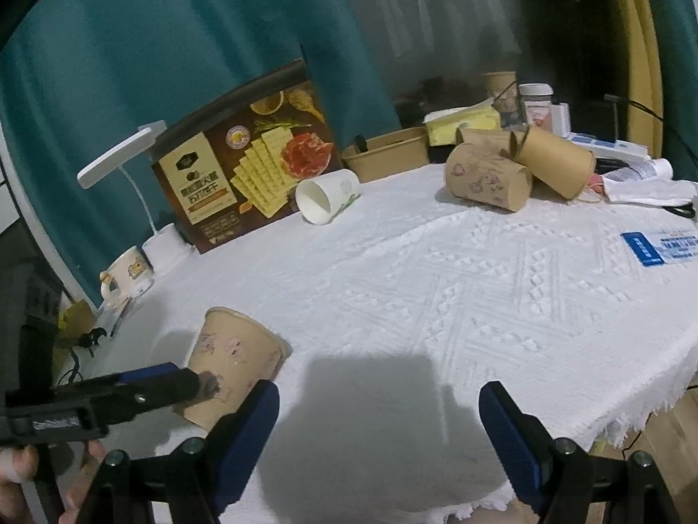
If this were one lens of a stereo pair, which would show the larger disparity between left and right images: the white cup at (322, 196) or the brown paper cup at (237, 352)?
the brown paper cup

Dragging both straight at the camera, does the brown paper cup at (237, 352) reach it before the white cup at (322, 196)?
yes

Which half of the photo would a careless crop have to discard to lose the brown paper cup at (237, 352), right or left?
left

